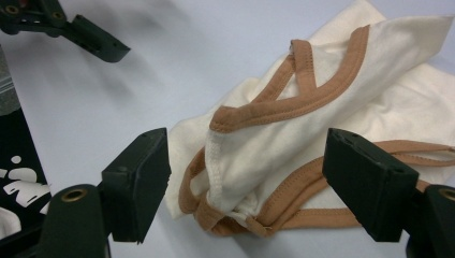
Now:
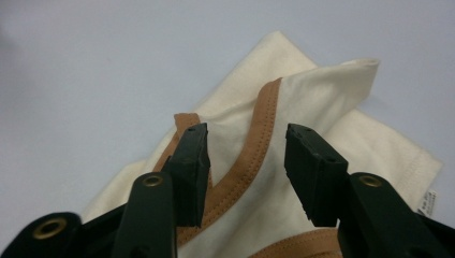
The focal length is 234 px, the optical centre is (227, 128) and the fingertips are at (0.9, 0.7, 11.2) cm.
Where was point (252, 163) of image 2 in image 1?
[349, 74]
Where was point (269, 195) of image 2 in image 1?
[353, 112]
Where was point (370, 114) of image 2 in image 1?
[440, 67]
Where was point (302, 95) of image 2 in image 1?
[387, 35]
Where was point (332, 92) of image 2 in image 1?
[410, 39]
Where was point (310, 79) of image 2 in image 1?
[395, 24]
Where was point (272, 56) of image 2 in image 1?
[358, 15]
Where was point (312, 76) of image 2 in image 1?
[397, 22]
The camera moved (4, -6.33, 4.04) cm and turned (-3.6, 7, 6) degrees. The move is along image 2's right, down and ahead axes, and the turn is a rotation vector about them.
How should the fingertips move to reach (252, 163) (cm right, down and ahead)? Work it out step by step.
Match in image 1: (349, 74)
Lens distortion: small
Corrected for the turn = (349, 74) rotated by (3.6, -7, -6) degrees = (310, 51)
Parallax in y = 51 - 163 = -112 px
Pixels from centre = 51 - 128 = -77 px
Depth = (focal length * move down - pixels from centre * move ahead) / parallax = (234 * (-6.33) - (-77) * 4.04) / (-112) = (-1481.22 - (-311.08)) / (-112) = -1170.14 / (-112) = 10.4 cm
Right of the camera = (x - centre x) * depth / focal length = (252 - 227) * 10.4 / 234 = 1.1 cm
Down from the camera = (y - centre y) * depth / focal length = (163 - 128) * 10.4 / 234 = 1.6 cm
Offset = (right, down, depth) - fingertips = (1.1, 1.6, 10.4) - (0.9, 0.7, 11.2) = (0.2, 0.9, -0.8) cm
Would closing now pinch that exact spot? yes
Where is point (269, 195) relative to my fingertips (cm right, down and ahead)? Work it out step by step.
Match in image 1: (353, 112)
Lens distortion: small
Corrected for the turn = (353, 112) rotated by (3.6, -7, -6) degrees = (316, 87)
Parallax in y = 87 - 195 = -108 px
Pixels from centre = 87 - 128 = -41 px
Depth = (focal length * move down - pixels from centre * move ahead) / parallax = (234 * (-6.33) - (-41) * 4.04) / (-108) = (-1481.22 - (-165.64)) / (-108) = -1315.58 / (-108) = 12.2 cm
Right of the camera = (x - centre x) * depth / focal length = (269 - 227) * 12.2 / 234 = 2.2 cm
Down from the camera = (y - centre y) * depth / focal length = (195 - 128) * 12.2 / 234 = 3.5 cm
Offset = (right, down, depth) - fingertips = (2.2, 3.5, 12.2) - (0.9, 0.7, 11.2) = (1.3, 2.8, 1.0) cm
Would closing now pinch that exact spot? no
